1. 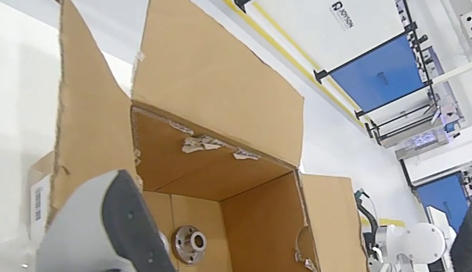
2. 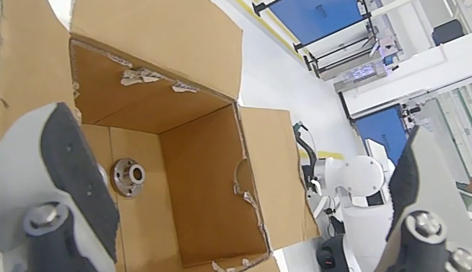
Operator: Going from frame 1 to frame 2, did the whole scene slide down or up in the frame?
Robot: Up.
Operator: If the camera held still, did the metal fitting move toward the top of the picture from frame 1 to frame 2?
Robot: Yes.
